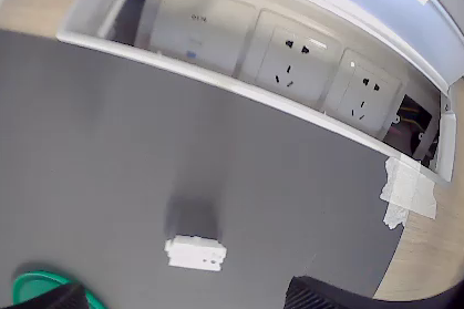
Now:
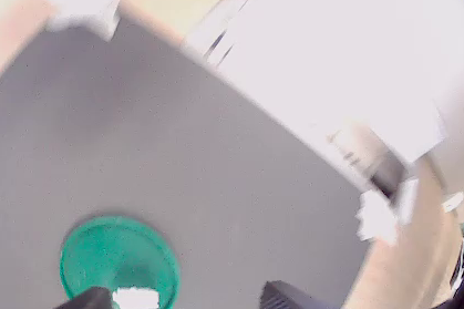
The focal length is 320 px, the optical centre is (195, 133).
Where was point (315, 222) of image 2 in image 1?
[304, 229]
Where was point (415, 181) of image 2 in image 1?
[453, 116]
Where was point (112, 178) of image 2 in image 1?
[27, 230]
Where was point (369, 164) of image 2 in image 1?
[396, 87]
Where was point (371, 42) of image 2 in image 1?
out of view
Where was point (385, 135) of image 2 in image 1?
[408, 56]
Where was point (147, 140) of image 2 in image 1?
[43, 178]
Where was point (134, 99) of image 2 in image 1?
[20, 131]
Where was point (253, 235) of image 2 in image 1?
[204, 268]
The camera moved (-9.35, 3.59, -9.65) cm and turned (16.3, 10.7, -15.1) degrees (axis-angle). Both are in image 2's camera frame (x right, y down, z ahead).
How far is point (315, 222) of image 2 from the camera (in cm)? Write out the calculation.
Same point in image 1: (304, 229)
Lens distortion: too large to triangulate
Depth by eye ≈ 24.8 cm
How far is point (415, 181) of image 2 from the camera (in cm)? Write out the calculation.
Same point in image 1: (453, 116)
Lens distortion: too large to triangulate
Depth by eye ≈ 31.2 cm
